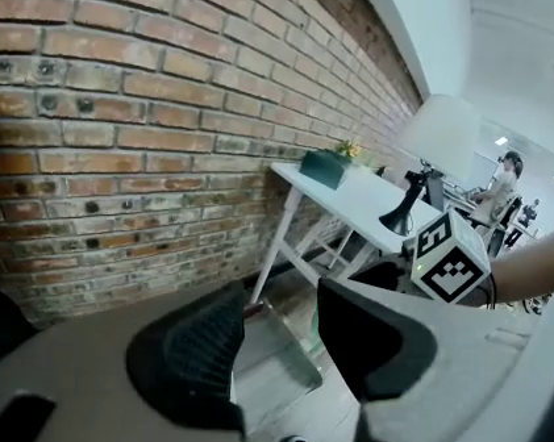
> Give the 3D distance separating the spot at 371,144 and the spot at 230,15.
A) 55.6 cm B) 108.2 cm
B
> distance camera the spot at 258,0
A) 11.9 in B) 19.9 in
A
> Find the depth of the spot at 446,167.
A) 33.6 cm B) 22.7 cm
A
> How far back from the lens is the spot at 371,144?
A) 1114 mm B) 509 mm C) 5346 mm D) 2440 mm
A
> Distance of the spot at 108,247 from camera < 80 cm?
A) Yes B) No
A
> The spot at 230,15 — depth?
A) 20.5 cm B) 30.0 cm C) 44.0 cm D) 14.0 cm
B
